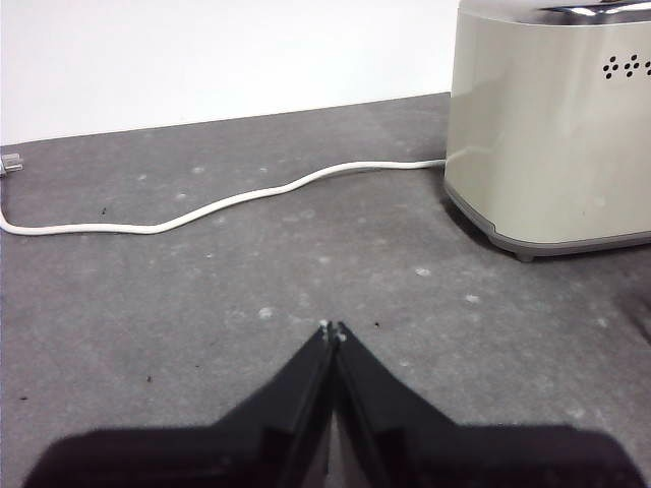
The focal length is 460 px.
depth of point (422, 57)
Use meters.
Around 0.770 m.
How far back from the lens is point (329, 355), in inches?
Maybe 4.3 in.
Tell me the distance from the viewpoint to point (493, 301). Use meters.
Point (493, 301) sits about 0.325 m away.
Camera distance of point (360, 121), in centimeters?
Maybe 69.2 cm.
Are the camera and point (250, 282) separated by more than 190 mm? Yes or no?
Yes
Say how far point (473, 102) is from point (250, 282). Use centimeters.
That's roughly 21.9 cm.
